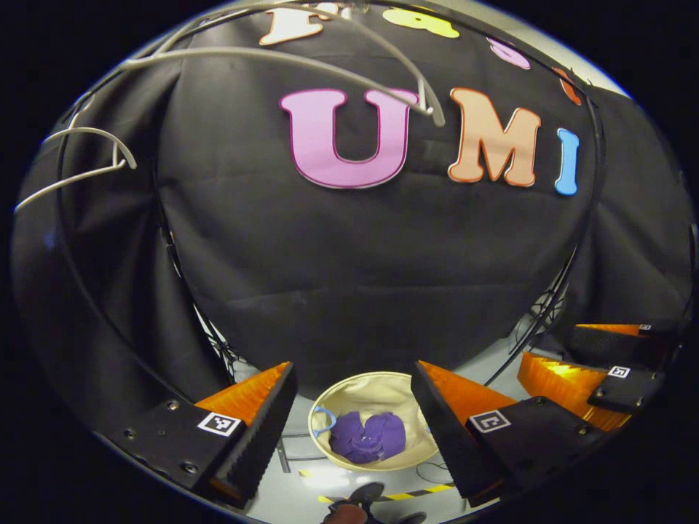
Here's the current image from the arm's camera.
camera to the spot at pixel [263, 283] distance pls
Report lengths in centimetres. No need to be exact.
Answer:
around 59 cm
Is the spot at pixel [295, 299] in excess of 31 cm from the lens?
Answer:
yes
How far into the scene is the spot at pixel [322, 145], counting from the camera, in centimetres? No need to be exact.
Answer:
around 43 cm
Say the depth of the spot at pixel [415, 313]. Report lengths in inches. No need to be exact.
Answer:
around 28 in
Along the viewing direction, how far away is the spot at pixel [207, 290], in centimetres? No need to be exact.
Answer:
around 57 cm
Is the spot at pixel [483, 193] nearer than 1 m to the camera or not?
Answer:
yes
